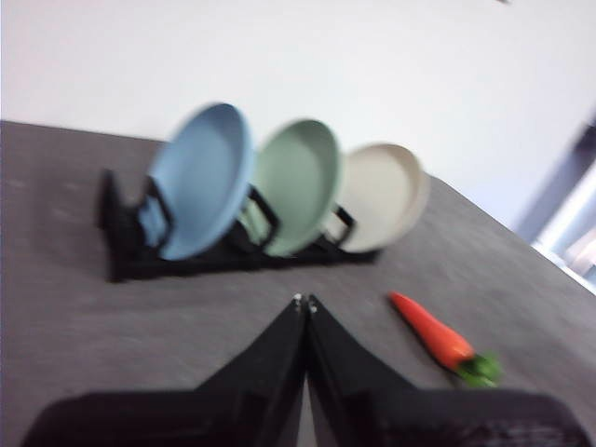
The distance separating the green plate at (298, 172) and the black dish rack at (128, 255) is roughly 26.2 cm.
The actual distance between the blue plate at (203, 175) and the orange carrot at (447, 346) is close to 37.4 cm.
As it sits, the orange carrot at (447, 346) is 3.5 cm tall.
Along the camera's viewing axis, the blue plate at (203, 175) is 53.1 cm out.
